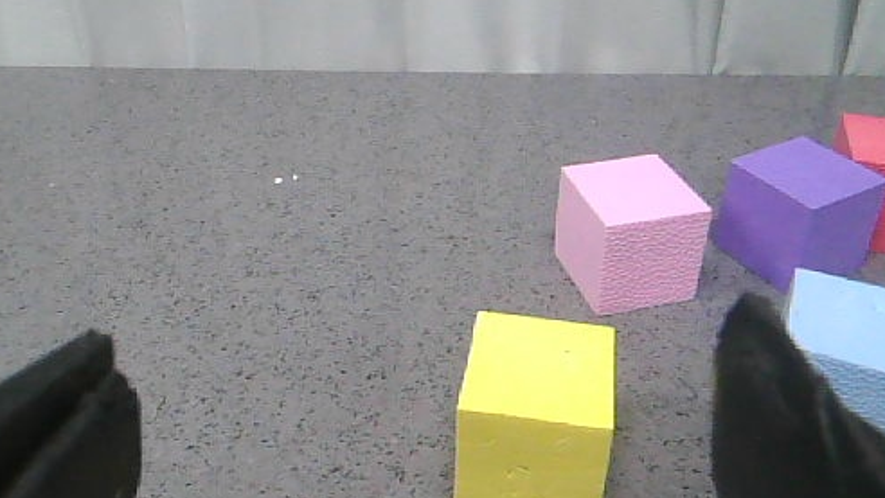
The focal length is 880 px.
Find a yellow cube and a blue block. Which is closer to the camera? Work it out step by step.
Yellow cube: pixel (538, 392), depth ~ 34.5 cm
Blue block: pixel (869, 335), depth ~ 38.1 cm
Depths: 34.5 < 38.1
Answer: yellow cube
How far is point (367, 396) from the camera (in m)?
0.43
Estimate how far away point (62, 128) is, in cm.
66.0
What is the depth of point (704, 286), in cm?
50.1
